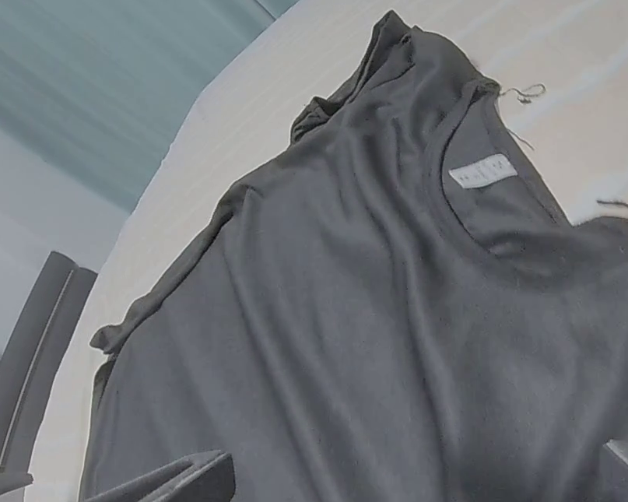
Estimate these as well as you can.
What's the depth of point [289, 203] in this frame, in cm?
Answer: 35.6 cm
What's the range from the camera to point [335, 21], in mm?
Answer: 650 mm
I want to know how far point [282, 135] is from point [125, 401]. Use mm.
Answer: 345 mm
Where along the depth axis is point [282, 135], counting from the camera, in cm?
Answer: 47.8 cm
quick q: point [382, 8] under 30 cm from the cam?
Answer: no
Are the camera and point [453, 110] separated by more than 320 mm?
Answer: no
